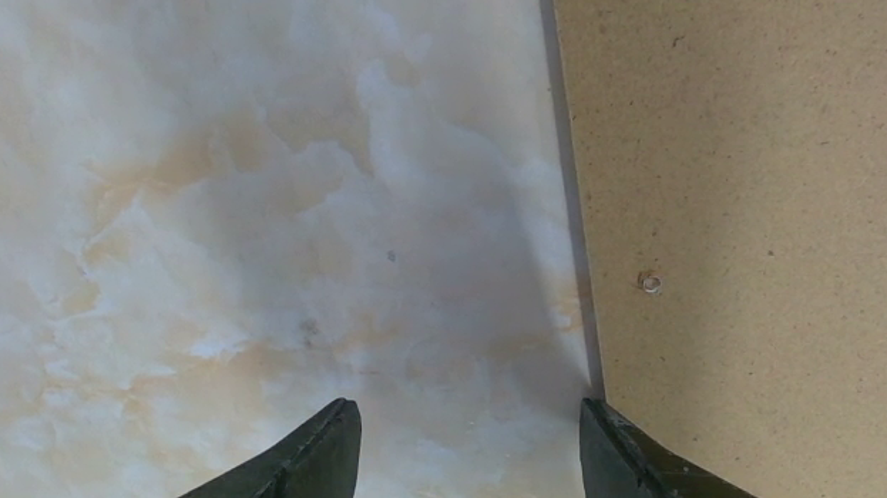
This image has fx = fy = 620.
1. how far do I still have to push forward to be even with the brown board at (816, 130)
2.2 centimeters
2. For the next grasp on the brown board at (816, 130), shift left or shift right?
right
